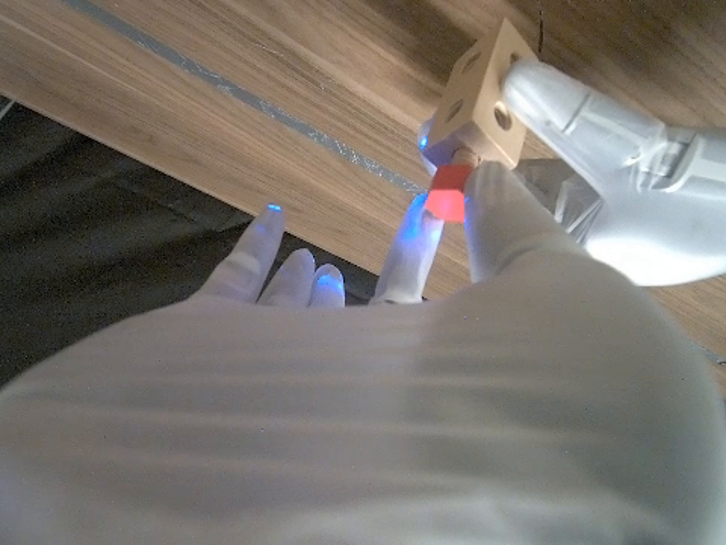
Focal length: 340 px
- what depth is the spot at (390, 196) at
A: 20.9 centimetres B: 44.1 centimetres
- B
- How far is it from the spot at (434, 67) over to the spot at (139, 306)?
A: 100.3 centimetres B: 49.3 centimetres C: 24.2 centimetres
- B
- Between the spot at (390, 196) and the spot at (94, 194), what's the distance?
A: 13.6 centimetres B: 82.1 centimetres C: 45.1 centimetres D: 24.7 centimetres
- C
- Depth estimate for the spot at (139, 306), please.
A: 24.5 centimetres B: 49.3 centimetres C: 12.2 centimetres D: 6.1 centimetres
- B
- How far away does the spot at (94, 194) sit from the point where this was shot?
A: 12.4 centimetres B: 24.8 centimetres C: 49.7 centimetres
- C
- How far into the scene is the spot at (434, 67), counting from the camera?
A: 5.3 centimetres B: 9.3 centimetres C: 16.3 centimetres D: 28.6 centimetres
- D
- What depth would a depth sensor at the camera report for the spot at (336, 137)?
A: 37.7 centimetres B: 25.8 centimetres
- A
